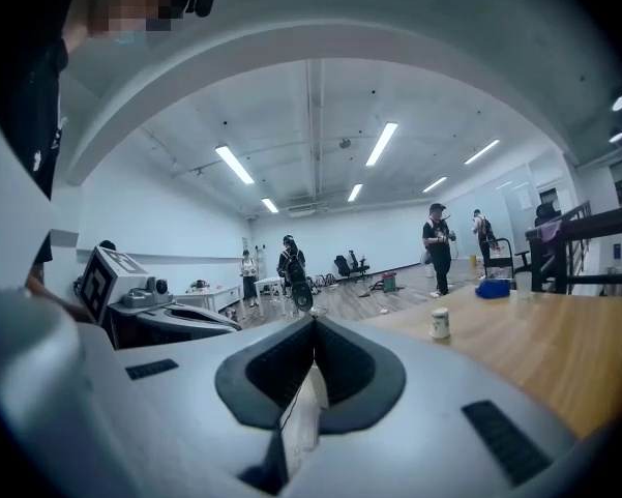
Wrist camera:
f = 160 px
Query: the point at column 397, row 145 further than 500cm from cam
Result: No
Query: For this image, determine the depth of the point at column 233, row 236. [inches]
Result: Estimated at 193in.
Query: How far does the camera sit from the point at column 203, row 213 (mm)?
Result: That's 3493mm.
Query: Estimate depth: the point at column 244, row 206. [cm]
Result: Somewhere near 529cm.
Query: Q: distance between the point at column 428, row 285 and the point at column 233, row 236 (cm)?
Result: I get 573cm.
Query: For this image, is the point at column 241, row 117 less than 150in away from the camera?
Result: Yes
